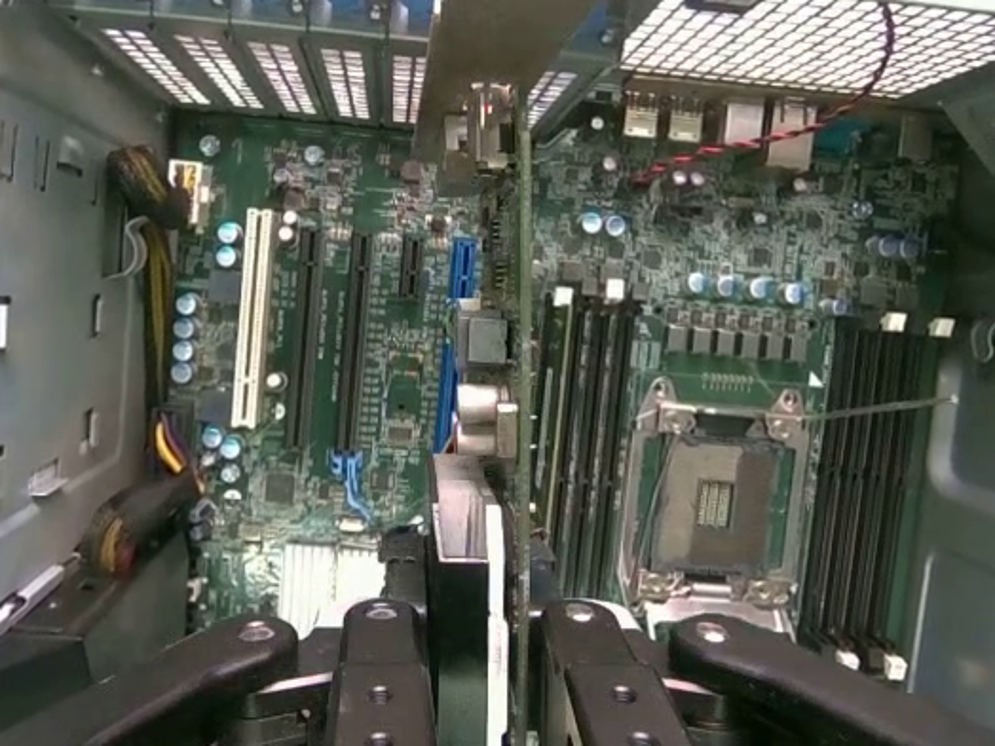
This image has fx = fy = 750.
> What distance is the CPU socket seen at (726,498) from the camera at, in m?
About 0.32 m.
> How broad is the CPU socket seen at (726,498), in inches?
About 3 in.
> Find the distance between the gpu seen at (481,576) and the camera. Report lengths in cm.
About 12 cm.
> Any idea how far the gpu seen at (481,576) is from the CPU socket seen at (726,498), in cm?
About 23 cm.
